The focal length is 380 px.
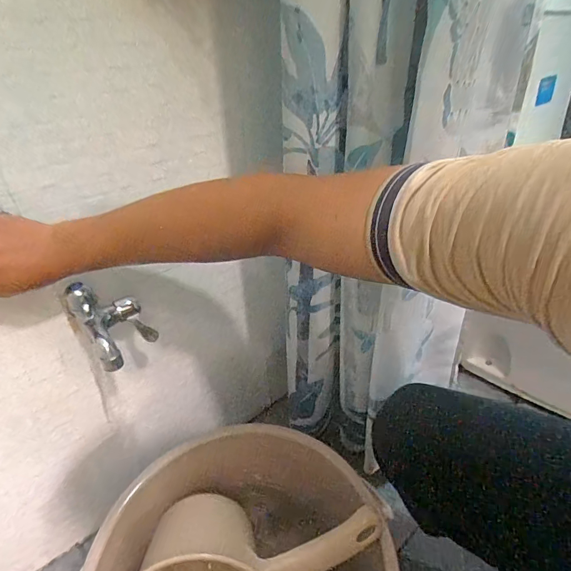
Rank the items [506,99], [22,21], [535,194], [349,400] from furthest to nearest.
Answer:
1. [349,400]
2. [506,99]
3. [22,21]
4. [535,194]

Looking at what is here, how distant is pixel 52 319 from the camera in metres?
0.463

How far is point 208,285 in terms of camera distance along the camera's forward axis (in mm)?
598

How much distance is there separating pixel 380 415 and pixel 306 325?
153 millimetres

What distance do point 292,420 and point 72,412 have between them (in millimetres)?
346

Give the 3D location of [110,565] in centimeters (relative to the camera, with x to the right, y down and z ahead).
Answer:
(-17.7, 28.5, 38.2)

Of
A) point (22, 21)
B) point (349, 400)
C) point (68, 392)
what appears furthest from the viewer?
point (349, 400)

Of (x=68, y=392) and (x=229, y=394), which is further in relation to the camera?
(x=229, y=394)

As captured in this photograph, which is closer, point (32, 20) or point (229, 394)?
point (32, 20)

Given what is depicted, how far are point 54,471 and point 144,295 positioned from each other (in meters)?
0.292

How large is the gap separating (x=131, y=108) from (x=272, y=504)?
0.496m

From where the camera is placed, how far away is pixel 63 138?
402mm

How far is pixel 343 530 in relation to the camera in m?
0.373

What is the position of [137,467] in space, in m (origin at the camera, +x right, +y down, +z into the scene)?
(-0.253, 0.311, 0.643)

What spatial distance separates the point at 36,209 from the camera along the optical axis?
408 mm

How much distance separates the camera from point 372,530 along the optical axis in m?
0.365

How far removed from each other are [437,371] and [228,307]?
14.05 inches

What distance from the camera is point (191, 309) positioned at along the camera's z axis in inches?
23.66

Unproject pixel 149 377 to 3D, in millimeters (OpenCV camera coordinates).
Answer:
(-215, 145, 594)

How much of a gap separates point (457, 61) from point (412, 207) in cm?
18.1

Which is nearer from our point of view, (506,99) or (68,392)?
(506,99)

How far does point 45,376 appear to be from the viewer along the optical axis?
48.4 centimetres

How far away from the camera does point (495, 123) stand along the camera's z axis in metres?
0.423
